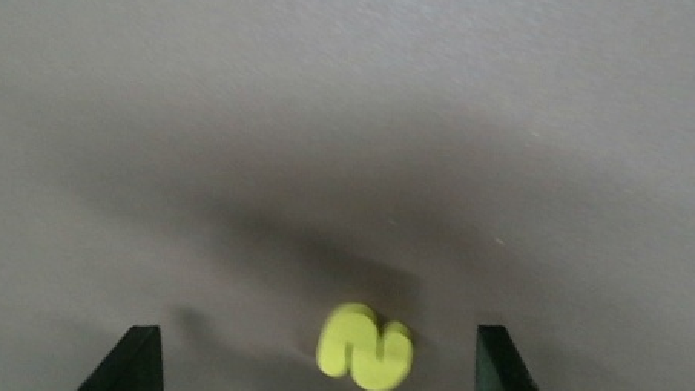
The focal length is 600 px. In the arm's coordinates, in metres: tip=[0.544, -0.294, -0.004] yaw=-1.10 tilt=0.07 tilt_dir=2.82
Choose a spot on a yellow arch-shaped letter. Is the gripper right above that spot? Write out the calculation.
Yellow arch-shaped letter: pixel (353, 345)
Going straight down, the gripper lands at: (318, 343)
Offset right in the image ≈ 0.009 m
Offset up in the image ≈ 0.001 m
Image right, in the arm's axes = (cos(yaw), sin(yaw)) = (cos(-1.10), sin(-1.10)) = (0.454, -0.891)
Image up, in the arm's axes = (-sin(yaw), cos(yaw)) = (0.891, 0.454)
Move = offset right × image right + offset up × image up = 0.009 × (0.454, -0.891) + 0.001 × (0.891, 0.454) = (0.005, -0.008) m
New position = tip + move = (0.544, -0.294) + (0.005, -0.008) = (0.549, -0.302) m
Distance to move = √(0.005² + (-0.008)²) = 0.009 m
Lined up (within 0.02 m)? 0.009 < 0.02, so yes
